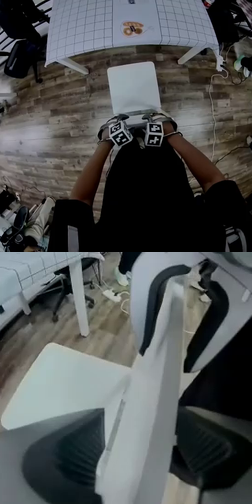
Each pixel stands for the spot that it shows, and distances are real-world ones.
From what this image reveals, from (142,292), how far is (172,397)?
8.3 cm

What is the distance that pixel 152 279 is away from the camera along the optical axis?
8.2 centimetres

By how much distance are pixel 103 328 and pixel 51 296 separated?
75.1 cm

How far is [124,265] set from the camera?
4.002ft

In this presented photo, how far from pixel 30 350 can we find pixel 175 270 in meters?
1.25

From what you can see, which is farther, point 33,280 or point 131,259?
point 131,259

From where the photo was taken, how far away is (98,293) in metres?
1.34

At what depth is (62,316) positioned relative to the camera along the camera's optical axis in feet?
3.79

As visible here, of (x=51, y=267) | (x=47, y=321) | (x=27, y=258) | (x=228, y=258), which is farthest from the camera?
(x=47, y=321)

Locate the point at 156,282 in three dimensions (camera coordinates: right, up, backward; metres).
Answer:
(0.022, 0.068, -0.083)

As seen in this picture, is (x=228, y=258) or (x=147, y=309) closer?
(x=228, y=258)

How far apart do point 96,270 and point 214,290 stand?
1.82 metres

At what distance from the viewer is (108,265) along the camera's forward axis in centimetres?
163.2

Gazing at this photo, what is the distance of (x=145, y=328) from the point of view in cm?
11.1

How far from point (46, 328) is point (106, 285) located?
88.0cm

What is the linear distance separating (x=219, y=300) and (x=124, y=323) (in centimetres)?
120.7

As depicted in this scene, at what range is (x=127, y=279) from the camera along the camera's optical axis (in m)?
1.37

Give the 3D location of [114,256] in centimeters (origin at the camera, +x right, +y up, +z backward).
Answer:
(-24.1, 202.1, -177.4)

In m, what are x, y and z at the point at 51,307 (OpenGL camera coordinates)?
(-0.774, 0.664, -1.186)

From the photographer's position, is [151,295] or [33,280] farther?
[33,280]

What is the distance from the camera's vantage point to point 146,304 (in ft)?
0.32

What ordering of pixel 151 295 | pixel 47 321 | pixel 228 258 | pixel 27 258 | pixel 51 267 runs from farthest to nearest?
1. pixel 47 321
2. pixel 51 267
3. pixel 27 258
4. pixel 151 295
5. pixel 228 258

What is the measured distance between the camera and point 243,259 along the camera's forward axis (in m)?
0.05
